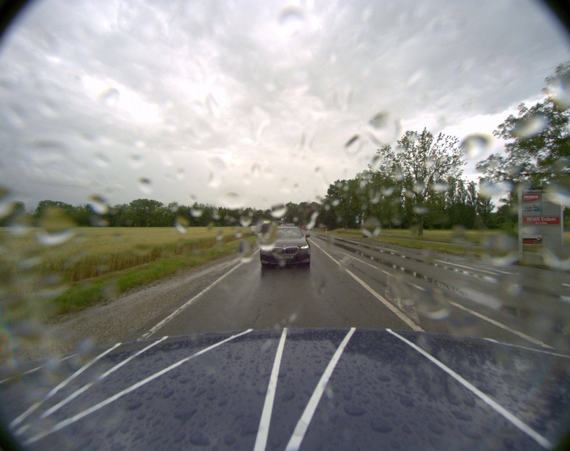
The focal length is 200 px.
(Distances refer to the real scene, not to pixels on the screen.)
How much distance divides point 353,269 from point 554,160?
15.5 meters

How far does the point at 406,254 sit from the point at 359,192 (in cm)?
3647

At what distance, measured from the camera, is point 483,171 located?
14.8 m

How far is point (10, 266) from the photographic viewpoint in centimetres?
567

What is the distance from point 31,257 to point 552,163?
83.4 ft

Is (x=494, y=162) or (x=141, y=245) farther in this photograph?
(x=494, y=162)

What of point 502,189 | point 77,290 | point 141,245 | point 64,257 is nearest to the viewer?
point 77,290

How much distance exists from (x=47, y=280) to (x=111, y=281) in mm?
1538

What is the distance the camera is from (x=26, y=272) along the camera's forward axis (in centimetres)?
567

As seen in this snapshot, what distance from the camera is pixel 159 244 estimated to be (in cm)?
1219

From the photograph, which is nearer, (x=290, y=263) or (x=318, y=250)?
(x=290, y=263)

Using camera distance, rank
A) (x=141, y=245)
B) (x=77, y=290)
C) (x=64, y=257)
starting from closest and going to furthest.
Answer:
(x=77, y=290)
(x=64, y=257)
(x=141, y=245)

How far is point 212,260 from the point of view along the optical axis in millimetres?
9579

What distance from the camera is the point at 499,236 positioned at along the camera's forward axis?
1624cm

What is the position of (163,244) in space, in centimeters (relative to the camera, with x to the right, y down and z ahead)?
(-756, 102, 1228)

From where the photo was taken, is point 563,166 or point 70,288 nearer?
point 70,288

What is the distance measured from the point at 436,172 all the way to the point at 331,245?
23197mm

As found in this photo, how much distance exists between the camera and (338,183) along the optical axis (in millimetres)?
52402

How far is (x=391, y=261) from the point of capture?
363 inches

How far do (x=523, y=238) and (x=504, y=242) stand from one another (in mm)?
10370

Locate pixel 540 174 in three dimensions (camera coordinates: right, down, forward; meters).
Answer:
(15.86, -3.28, 12.48)

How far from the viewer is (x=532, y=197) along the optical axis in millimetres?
9071

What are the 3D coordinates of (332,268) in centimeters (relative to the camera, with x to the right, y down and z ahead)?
(175, 153, 747)
